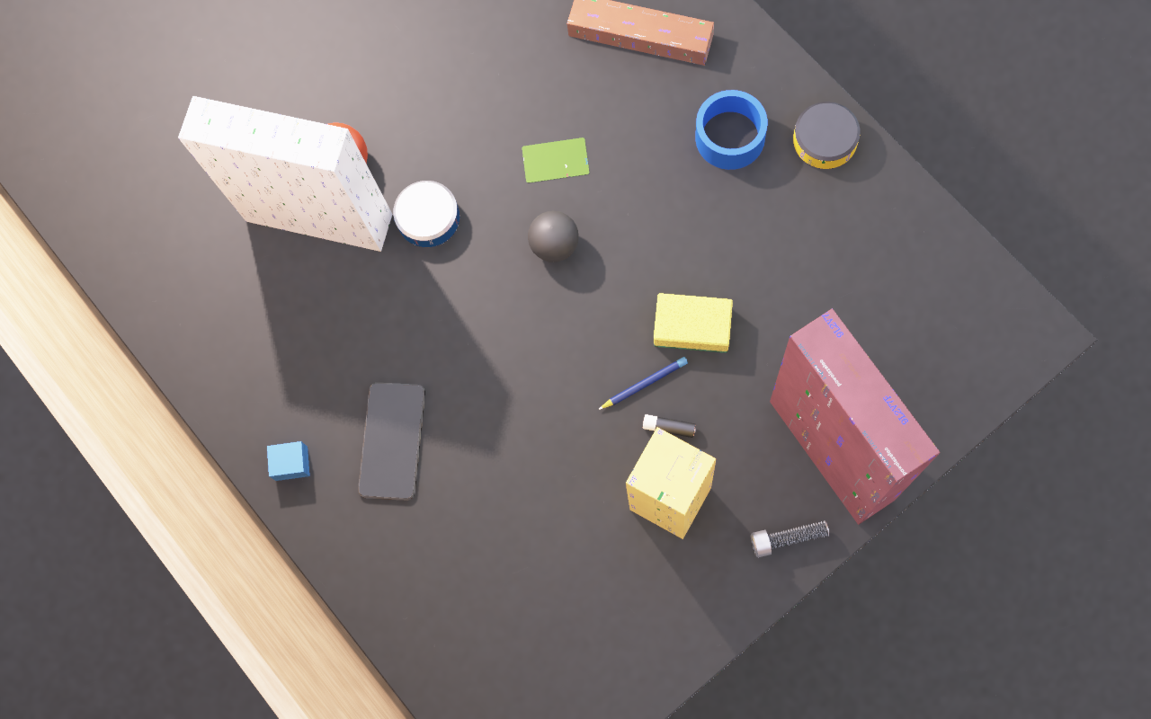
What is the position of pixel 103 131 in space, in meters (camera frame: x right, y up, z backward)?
(-0.657, 0.318, -1.924)

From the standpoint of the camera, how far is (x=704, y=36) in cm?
186.5

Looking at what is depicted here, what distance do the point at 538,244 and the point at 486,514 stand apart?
13.88 inches

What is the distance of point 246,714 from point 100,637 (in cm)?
32.4

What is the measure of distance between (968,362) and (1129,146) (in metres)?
1.234

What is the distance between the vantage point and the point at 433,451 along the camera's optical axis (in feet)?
5.816

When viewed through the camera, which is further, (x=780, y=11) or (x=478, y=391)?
(x=780, y=11)

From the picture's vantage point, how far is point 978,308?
1777mm

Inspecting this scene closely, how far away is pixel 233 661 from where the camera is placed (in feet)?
8.497

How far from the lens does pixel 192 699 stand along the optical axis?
101.40 inches

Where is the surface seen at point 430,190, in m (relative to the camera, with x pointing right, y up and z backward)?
(-0.193, 0.225, -1.832)

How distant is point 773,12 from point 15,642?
6.423 ft

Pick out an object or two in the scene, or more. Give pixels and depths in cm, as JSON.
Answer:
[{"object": "card", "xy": [555, 160], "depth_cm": 186.8}, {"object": "can", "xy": [826, 135], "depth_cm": 181.6}]

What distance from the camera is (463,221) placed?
1.854 meters

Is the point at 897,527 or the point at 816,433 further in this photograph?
the point at 897,527

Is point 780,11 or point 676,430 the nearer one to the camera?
point 676,430

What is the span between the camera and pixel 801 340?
57.95 inches

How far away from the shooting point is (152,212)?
74.28 inches
